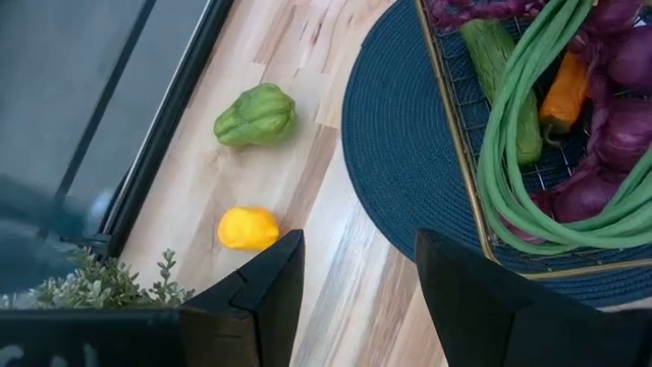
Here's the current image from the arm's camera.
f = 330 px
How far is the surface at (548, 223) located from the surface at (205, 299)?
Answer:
Around 22.5 centimeters
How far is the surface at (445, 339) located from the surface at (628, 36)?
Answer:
Around 29.4 centimeters
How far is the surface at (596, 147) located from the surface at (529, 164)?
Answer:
Around 5.7 centimeters
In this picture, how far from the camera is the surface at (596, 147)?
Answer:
Around 25.2 centimeters
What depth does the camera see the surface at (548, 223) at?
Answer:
Around 21.3 centimeters
